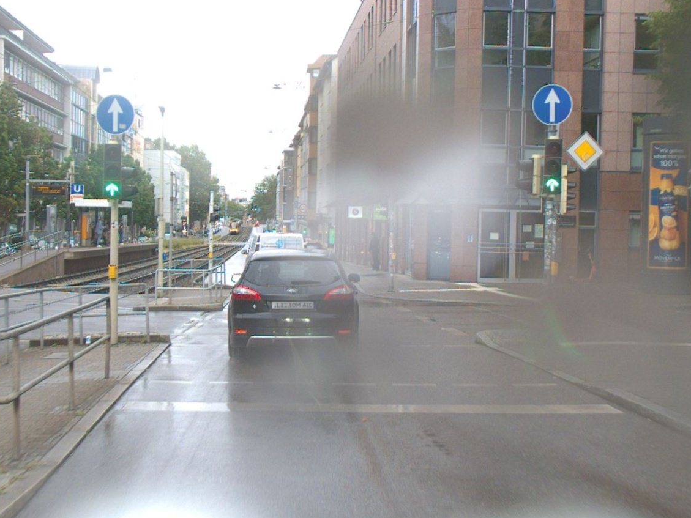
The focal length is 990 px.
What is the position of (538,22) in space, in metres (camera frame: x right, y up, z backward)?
(7.24, 8.51, -37.46)

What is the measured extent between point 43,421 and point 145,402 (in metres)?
1.26

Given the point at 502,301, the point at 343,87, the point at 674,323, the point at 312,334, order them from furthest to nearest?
1. the point at 343,87
2. the point at 502,301
3. the point at 674,323
4. the point at 312,334

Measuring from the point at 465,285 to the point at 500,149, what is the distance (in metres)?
5.34

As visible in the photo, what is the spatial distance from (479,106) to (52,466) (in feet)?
96.9

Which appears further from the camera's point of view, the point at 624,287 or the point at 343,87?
the point at 343,87

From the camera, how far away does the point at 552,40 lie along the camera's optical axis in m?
35.1

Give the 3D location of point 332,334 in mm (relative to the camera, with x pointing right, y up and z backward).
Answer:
(-166, -927, -12670)

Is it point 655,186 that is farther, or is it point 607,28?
point 607,28

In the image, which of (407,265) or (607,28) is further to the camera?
(407,265)

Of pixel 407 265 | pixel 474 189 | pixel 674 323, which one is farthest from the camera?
pixel 407 265

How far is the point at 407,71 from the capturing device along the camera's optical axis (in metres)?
39.2

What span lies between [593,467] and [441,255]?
28833 millimetres

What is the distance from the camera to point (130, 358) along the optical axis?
43.4ft

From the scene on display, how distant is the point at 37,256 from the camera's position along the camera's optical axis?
40.4m

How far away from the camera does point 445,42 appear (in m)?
40.0

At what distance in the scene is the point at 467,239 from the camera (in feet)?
115

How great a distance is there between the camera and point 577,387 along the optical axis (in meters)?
11.1

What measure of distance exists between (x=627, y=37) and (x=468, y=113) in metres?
6.18

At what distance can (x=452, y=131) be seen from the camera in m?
43.6

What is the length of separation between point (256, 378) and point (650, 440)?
4.89 m

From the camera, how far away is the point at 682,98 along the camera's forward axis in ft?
95.9

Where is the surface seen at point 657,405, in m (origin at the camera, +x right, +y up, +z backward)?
(2.89, -1.29, -9.36)
